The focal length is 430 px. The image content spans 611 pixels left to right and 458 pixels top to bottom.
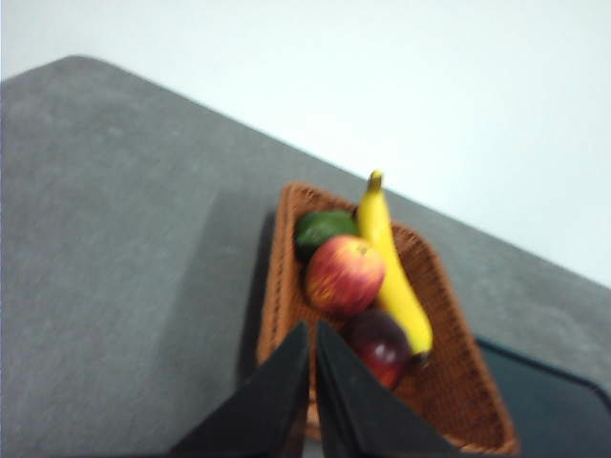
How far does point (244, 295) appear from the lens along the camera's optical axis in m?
0.392

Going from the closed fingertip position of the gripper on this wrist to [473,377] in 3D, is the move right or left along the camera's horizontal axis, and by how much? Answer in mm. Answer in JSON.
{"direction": "right", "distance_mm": 129}

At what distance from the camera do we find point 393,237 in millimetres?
514

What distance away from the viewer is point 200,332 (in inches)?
13.22

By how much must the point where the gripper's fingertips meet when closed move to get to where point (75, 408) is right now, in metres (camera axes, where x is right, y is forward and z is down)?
(-0.138, 0.128, 0.074)

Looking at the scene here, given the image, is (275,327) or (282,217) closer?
(275,327)

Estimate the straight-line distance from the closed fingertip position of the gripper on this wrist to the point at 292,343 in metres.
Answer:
0.019

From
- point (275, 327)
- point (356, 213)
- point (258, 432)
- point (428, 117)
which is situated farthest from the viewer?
point (428, 117)

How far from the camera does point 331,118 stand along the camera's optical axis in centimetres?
72.8

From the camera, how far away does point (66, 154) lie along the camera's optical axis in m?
0.440

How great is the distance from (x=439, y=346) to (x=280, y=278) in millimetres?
169

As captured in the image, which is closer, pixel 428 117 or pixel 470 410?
pixel 470 410

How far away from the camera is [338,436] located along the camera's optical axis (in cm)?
8.6

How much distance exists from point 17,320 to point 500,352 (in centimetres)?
48.1

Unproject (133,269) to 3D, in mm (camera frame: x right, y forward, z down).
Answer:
(-147, 356, 33)

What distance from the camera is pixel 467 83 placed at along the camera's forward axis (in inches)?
27.50

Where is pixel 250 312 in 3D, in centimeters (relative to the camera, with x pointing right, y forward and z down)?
(-5.4, 37.8, 7.2)

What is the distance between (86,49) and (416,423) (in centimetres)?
75.7

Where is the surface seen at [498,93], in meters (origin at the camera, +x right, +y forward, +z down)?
(0.302, 0.709, -0.223)

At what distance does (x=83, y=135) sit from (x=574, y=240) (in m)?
0.882

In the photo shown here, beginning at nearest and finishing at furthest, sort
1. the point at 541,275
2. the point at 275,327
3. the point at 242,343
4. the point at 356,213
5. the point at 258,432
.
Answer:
the point at 258,432, the point at 275,327, the point at 242,343, the point at 356,213, the point at 541,275

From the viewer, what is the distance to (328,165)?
76.0cm

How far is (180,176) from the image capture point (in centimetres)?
50.9

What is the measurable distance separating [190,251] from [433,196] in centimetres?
54.0

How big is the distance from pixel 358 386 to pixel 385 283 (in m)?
0.345

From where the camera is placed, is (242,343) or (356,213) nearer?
(242,343)

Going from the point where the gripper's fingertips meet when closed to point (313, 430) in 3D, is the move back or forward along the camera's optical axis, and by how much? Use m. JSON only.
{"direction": "forward", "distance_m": 0.163}
